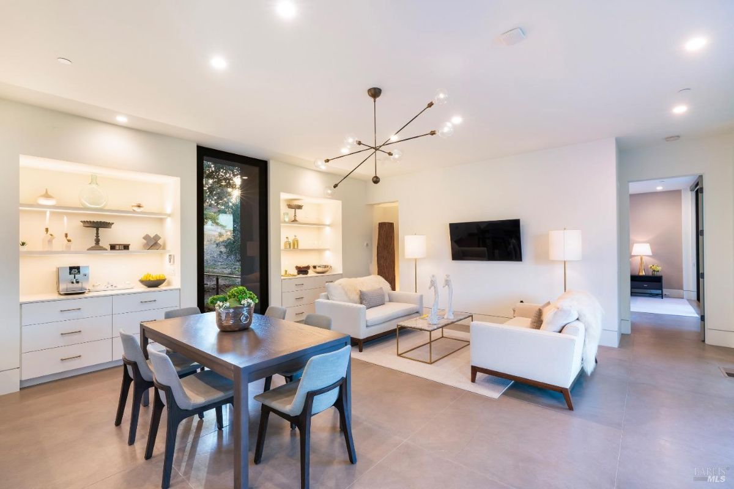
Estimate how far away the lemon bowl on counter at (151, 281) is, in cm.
438.3
